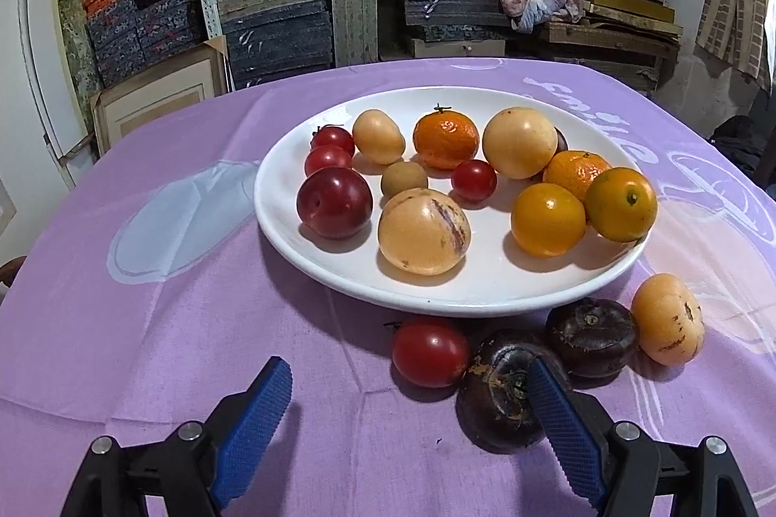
Input: The red tomato at [432, 352] width?
Output: About 3.0 centimeters, judging by the image.
Input: Width across the tan round fruit at [423, 230], please.
Output: Approximately 4.3 centimeters.
Input: distance from camera to the dark brown fruit at [594, 334]?
Output: It's about 13.0 centimeters away.
